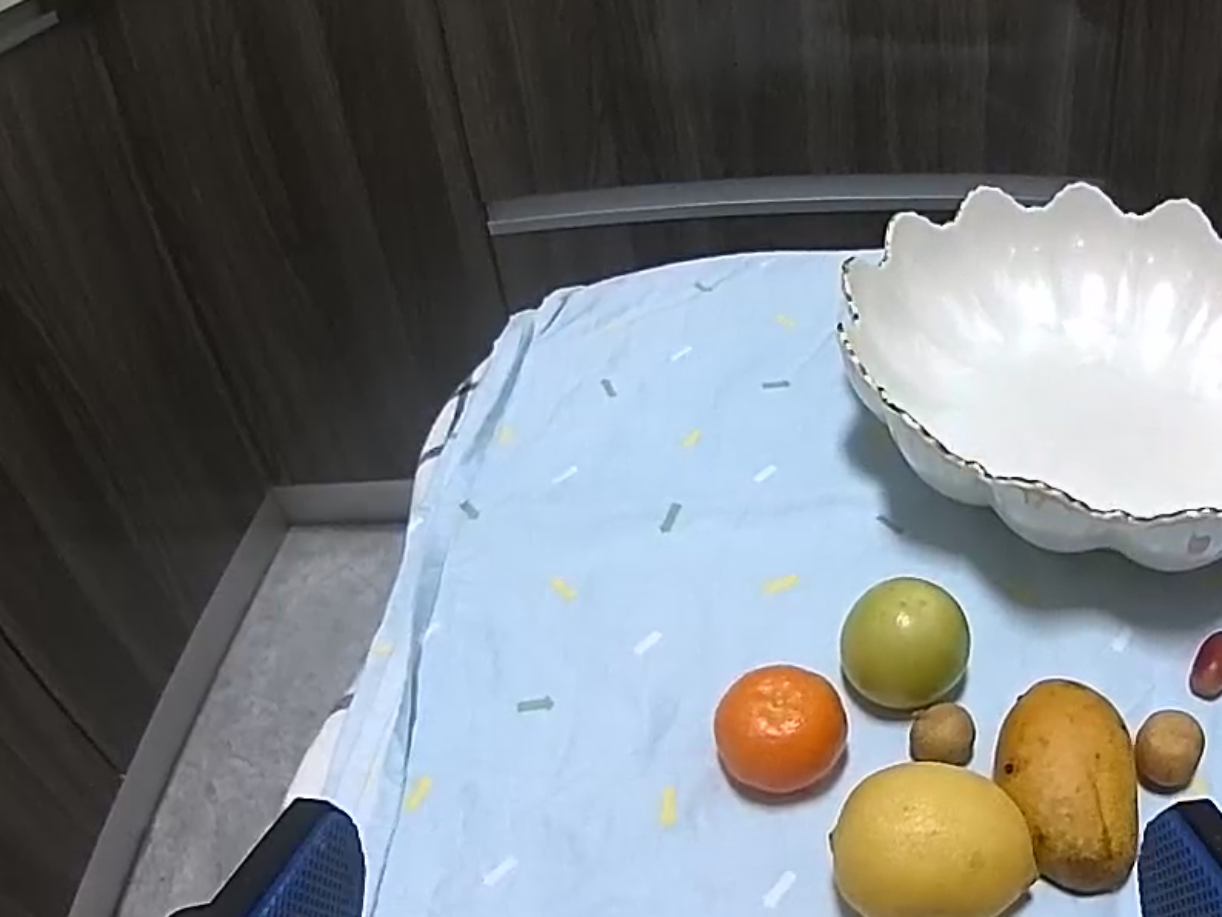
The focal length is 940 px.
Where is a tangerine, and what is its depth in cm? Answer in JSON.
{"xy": [782, 717], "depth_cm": 30.9}
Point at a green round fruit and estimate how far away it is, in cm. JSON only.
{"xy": [902, 642], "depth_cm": 32.7}
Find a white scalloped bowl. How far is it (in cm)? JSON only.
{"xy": [1142, 385], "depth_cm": 47.7}
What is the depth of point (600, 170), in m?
0.814
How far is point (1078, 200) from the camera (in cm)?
50.7
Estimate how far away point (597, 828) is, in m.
0.314
